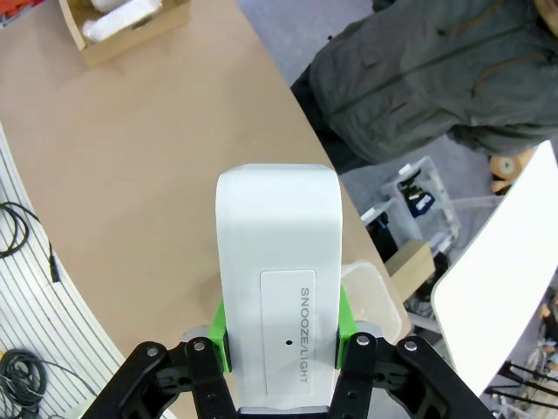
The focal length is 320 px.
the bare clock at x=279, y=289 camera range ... 11.0 centimetres
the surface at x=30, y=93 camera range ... 48.6 centimetres
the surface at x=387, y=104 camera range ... 61.8 centimetres
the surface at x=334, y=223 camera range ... 10.7 centimetres
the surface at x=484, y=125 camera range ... 53.9 centimetres
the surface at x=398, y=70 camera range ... 54.7 centimetres
